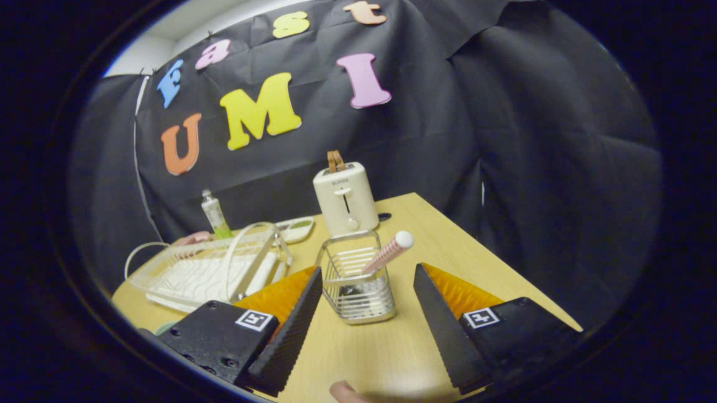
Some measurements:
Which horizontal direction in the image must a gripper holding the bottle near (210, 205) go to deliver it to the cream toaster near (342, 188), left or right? Right
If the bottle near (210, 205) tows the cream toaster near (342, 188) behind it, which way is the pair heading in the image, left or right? Left
